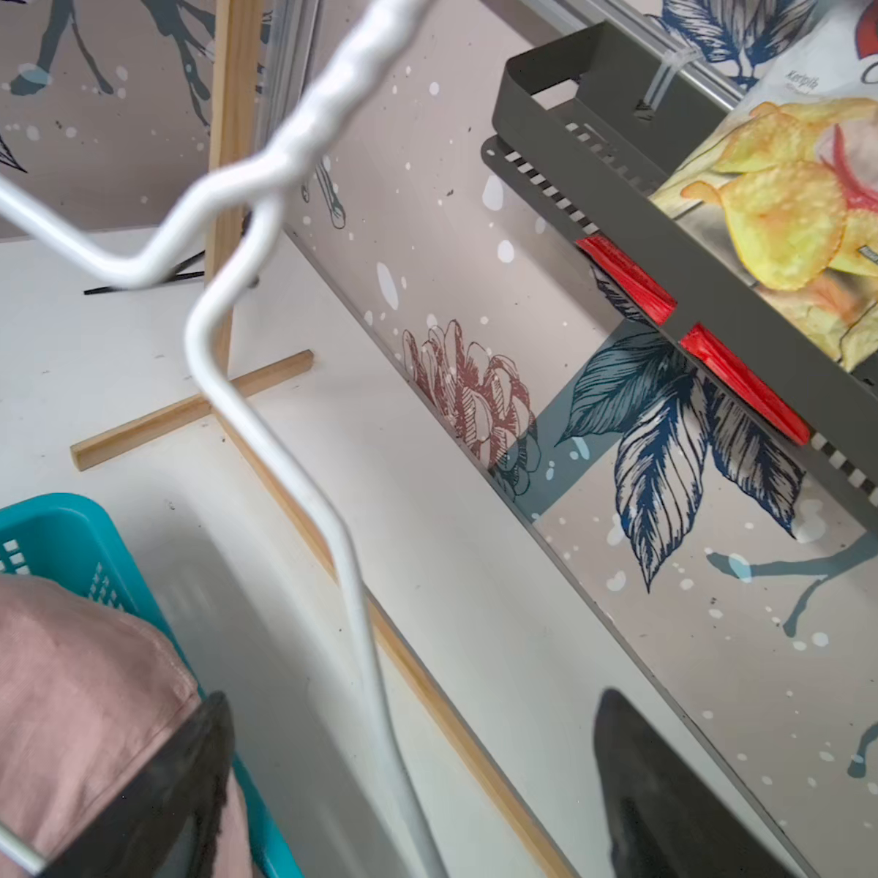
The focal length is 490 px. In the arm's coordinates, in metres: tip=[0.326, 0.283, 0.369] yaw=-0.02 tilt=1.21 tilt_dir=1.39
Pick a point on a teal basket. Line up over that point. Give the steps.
Teal basket: at (50, 538)
Going straight down, the gripper lands at: (236, 821)
Gap right in the image ≈ -0.150 m
Gap up in the image ≈ 0.143 m
Image right, in the arm's axes = (cos(yaw), sin(yaw)) = (cos(-0.02), sin(-0.02)) = (1.000, -0.020)
Image up, in the arm's axes = (-sin(yaw), cos(yaw)) = (0.020, 1.000)
Move = gap right × image right + gap up × image up = -0.150 × (1.000, -0.020) + 0.143 × (0.020, 1.000) = (-0.147, 0.146) m
Target = tip + move = (0.326, 0.283) + (-0.147, 0.146) = (0.179, 0.429) m
Distance to move = √((-0.147)² + 0.146²) = 0.207 m
Already lined up (within 0.02 m)? 0.207 ≥ 0.02, so no
